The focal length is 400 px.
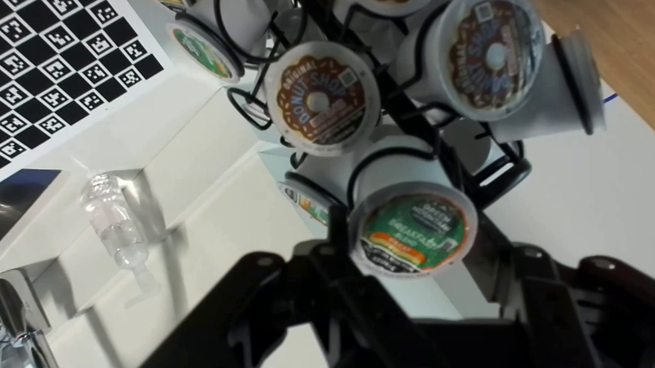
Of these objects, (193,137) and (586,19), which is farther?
(193,137)

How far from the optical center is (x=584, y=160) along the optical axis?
0.66 m

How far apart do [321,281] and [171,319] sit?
1.947ft

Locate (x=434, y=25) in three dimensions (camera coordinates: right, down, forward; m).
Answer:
(0.041, -0.062, 0.155)

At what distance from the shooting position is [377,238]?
14.4 cm

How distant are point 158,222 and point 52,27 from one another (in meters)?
0.35

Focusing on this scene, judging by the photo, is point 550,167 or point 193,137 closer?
point 193,137

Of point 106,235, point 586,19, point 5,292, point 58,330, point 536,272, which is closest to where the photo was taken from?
point 536,272

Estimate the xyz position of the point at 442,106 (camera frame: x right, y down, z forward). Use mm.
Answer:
(46, -32, 162)

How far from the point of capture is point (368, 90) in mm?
166

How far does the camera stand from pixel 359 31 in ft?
0.69

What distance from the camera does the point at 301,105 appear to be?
172 mm

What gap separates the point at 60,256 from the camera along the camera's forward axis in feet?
2.19

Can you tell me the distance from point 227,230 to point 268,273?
0.50 metres

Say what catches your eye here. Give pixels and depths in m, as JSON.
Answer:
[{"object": "green-lidded pod", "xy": [415, 230], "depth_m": 0.142}, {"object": "bottle", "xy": [115, 230], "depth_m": 0.555}]

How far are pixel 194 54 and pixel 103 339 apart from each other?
2.008 feet

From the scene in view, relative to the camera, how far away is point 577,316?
0.09 metres

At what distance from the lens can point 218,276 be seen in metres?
0.59
